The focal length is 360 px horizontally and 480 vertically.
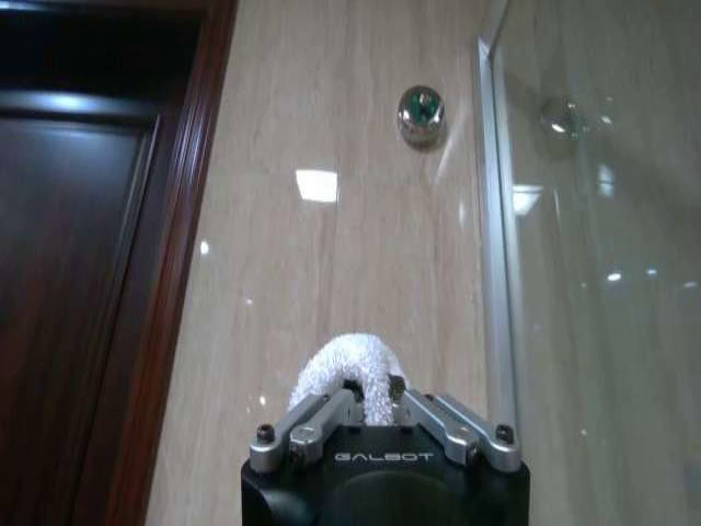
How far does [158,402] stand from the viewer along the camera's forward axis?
1.525 ft

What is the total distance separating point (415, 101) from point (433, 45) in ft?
0.36

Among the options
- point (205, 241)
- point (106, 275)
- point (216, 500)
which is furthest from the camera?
point (106, 275)

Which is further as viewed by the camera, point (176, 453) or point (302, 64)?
point (302, 64)

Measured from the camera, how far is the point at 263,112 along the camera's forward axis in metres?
0.58

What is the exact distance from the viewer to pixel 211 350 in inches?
19.26

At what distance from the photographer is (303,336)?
1.601 feet

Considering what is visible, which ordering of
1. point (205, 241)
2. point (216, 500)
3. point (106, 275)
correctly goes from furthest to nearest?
1. point (106, 275)
2. point (205, 241)
3. point (216, 500)

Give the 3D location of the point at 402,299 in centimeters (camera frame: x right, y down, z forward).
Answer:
(7.0, 3.4, 49.1)

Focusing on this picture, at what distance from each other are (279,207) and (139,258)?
253 millimetres

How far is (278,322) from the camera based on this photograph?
1.620 feet

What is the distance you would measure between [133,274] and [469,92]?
586 mm

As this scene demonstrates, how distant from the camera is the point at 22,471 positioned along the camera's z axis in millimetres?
528

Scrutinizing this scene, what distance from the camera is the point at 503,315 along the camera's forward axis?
45.1 centimetres

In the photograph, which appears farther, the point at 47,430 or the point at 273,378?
the point at 47,430

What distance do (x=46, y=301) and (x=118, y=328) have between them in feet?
0.45

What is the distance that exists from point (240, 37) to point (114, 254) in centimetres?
35.0

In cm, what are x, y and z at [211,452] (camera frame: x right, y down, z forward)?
(-17.9, 17.9, 45.6)

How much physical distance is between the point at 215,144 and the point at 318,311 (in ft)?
0.89

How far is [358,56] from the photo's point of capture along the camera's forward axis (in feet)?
1.96

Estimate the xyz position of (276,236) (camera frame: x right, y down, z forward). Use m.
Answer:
(-0.110, -0.033, 0.527)

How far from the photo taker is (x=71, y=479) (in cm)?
51.9

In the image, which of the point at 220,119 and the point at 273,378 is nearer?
the point at 273,378
